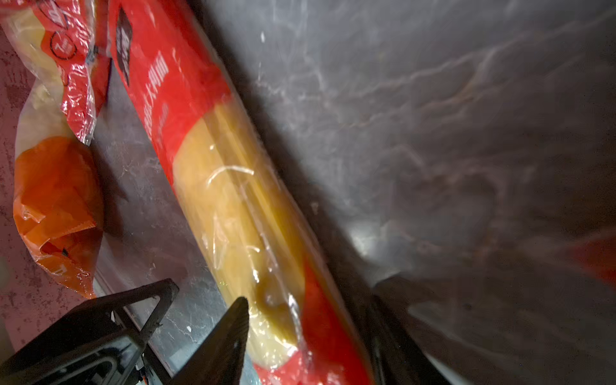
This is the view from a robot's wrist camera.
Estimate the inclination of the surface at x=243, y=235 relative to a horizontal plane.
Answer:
approx. 8 deg
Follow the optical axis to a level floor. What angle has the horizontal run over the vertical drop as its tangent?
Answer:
approx. 36 deg
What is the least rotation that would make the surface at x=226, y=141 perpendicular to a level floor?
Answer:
approx. 55 deg
